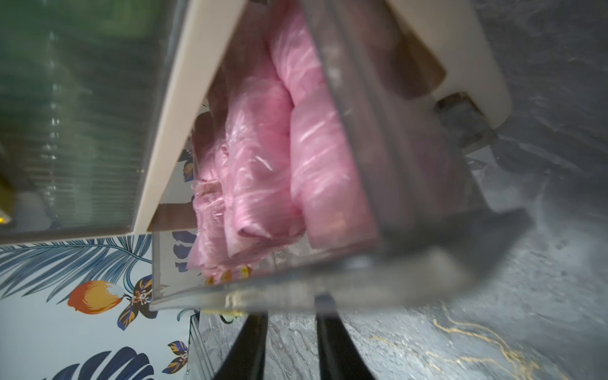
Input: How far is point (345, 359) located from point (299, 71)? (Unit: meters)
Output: 0.081 meters.
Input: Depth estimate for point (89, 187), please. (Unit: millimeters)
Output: 96 millimeters.
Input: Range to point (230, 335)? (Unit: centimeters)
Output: 39.0 centimeters.
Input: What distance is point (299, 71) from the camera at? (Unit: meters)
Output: 0.067 meters.
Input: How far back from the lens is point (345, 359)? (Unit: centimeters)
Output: 6.3 centimeters.
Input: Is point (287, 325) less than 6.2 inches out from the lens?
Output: No.
